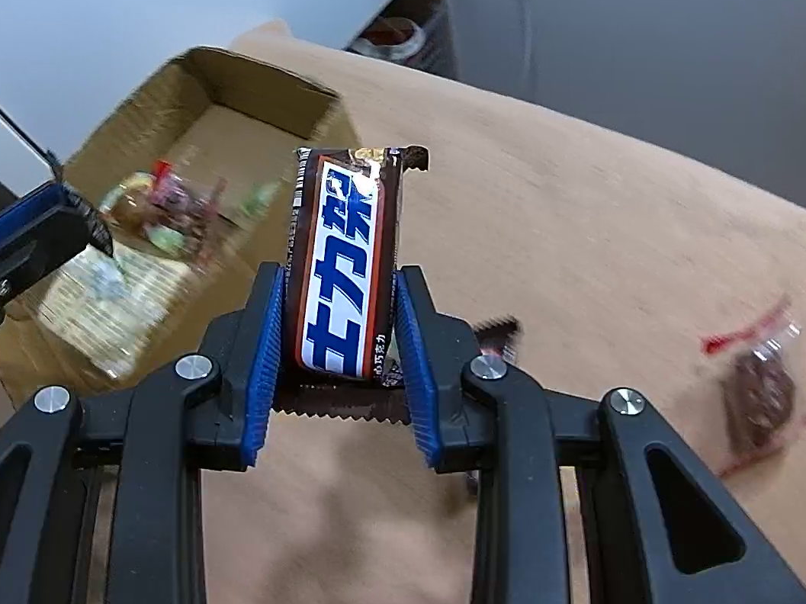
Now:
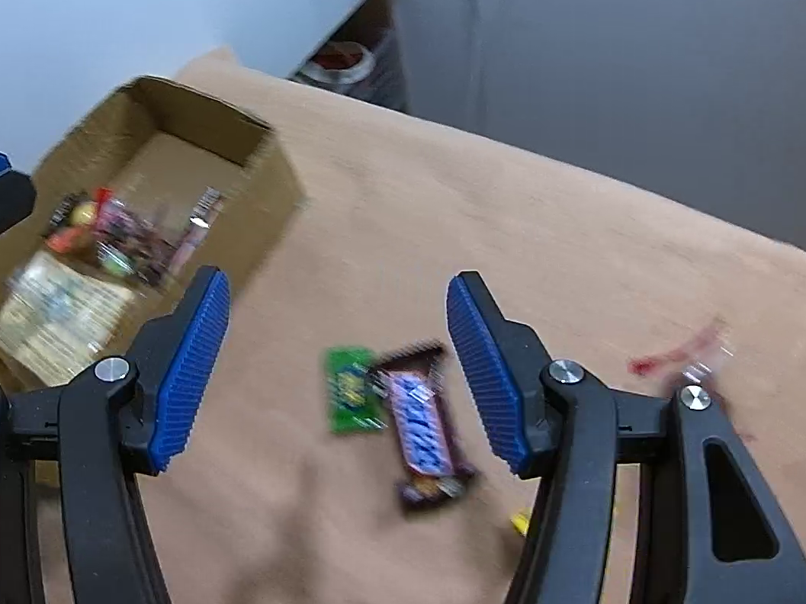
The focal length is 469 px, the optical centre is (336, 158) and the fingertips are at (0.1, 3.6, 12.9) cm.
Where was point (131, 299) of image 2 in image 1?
[188, 274]
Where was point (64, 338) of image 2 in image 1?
[115, 316]
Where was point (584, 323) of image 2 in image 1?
[651, 299]
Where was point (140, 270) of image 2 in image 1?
[197, 246]
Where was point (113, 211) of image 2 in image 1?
[168, 185]
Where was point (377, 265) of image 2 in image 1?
[444, 237]
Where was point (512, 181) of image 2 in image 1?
[576, 152]
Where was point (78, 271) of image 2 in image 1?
[130, 247]
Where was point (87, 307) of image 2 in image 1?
[141, 284]
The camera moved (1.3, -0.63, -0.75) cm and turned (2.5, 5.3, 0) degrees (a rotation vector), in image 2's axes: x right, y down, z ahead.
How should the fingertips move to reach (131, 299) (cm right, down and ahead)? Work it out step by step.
Match in image 1: (188, 274)
Lens distortion: too large to triangulate
Depth: about 24.8 cm
Right of the camera: about -12.1 cm
Down from the camera: about 8.3 cm
Offset = (right, down, depth) - fingertips = (-12.1, 8.3, 24.8) - (0.1, 3.6, 12.9) = (-12.2, 4.7, 11.9) cm
Is that point where the fingertips would close? no
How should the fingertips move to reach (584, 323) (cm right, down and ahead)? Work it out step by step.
Match in image 1: (651, 299)
Lens distortion: too large to triangulate
Depth: about 21.3 cm
Right of the camera: about 13.2 cm
Down from the camera: about 8.8 cm
Offset = (right, down, depth) - fingertips = (13.2, 8.8, 21.3) - (0.1, 3.6, 12.9) = (13.1, 5.2, 8.4) cm
Is that point where the fingertips would close? no
